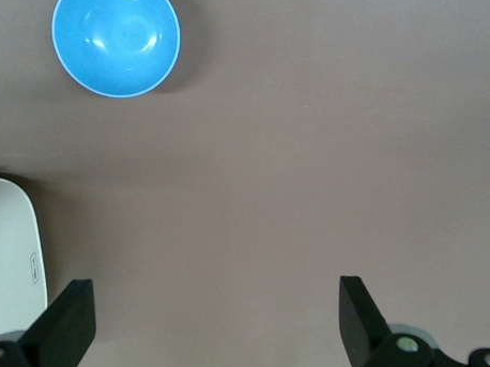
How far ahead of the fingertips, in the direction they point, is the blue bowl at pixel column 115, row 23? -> 323 millimetres more.
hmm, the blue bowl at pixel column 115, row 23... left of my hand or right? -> I'm going with left.
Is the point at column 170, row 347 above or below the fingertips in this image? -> The point at column 170, row 347 appears below the fingertips in the image.
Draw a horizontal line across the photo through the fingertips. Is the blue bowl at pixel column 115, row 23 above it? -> Yes.
